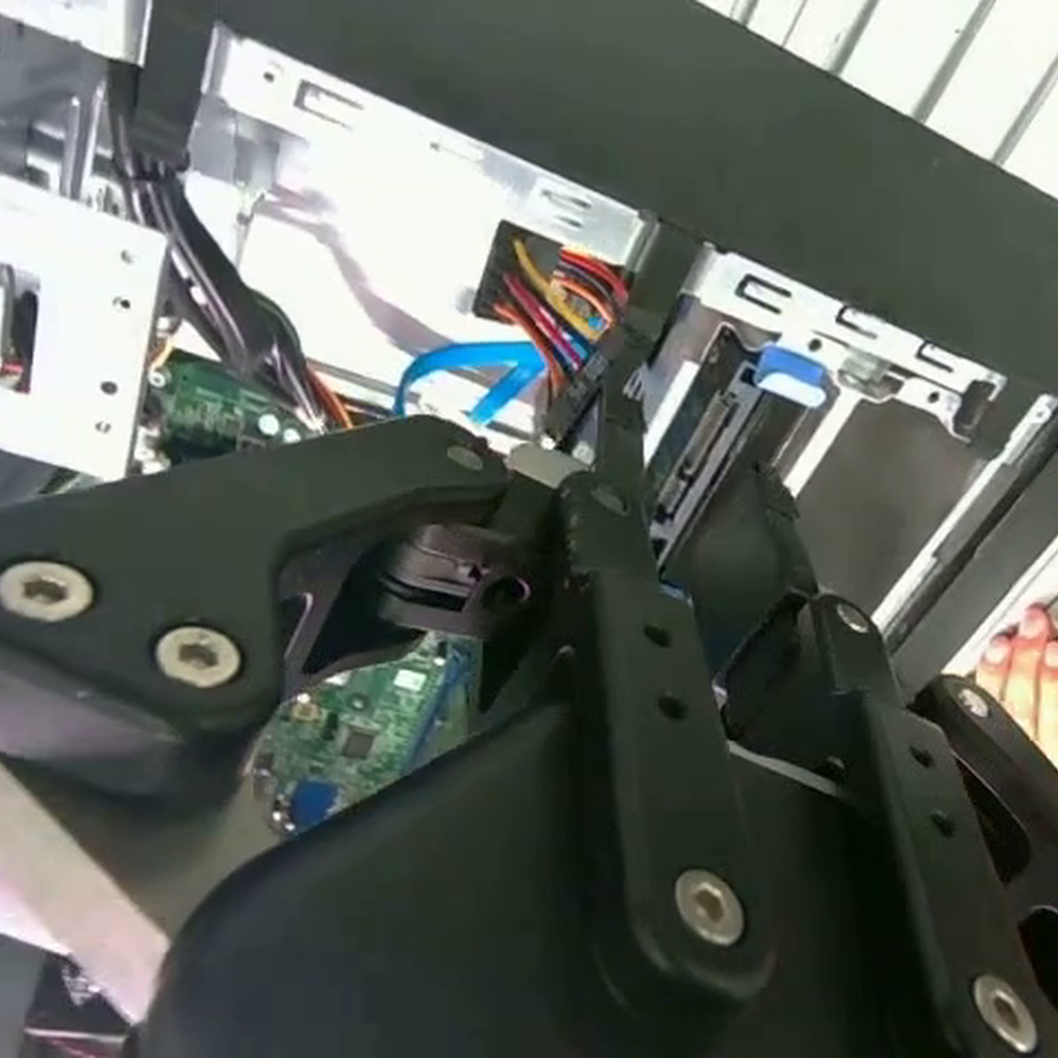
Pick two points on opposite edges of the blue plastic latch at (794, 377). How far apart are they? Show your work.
True span ≈ 1.7 cm
Endpoints: (759, 363), (825, 389)
Span in pixels = sqrt((825 - 759)^2 + (389 - 363)^2) = 71 px
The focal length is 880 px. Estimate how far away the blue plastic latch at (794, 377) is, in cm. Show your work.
Depth = focal length * true span / span in pixels = 880 * 1.7 / 71 = 21.1 cm
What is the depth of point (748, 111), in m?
0.160
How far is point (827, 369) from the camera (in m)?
0.209
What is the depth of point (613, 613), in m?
0.092
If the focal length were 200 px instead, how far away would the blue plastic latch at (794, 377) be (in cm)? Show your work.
Depth = focal length * true span / span in pixels = 200 * 1.7 / 71 = 4.8 cm
